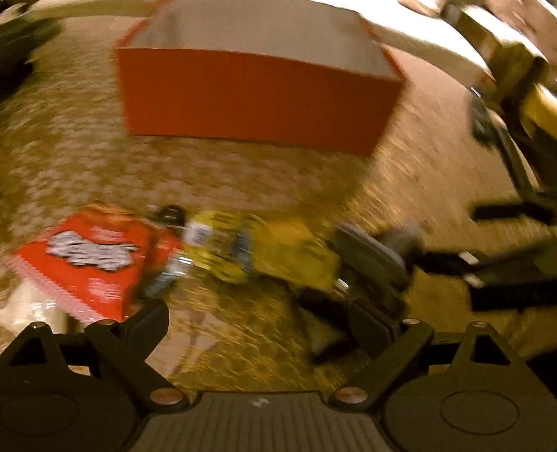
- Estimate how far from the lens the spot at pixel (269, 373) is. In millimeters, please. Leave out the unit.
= 200
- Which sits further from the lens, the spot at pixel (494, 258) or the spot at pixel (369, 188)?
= spot at pixel (369, 188)
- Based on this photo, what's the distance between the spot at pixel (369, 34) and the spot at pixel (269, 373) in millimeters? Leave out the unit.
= 384
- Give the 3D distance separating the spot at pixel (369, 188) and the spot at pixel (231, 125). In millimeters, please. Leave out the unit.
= 151
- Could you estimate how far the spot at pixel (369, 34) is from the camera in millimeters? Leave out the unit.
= 331
